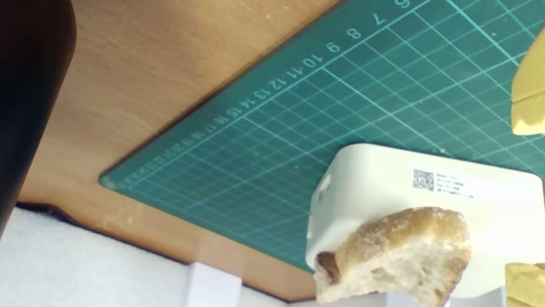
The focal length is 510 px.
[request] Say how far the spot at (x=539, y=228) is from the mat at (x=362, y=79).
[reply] Around 15.4 cm
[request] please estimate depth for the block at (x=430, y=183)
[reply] Around 33.7 cm
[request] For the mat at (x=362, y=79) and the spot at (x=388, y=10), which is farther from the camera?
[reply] The mat at (x=362, y=79)
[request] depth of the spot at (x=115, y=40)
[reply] Around 29.8 cm
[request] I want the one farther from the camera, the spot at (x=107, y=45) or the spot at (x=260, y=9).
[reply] The spot at (x=107, y=45)
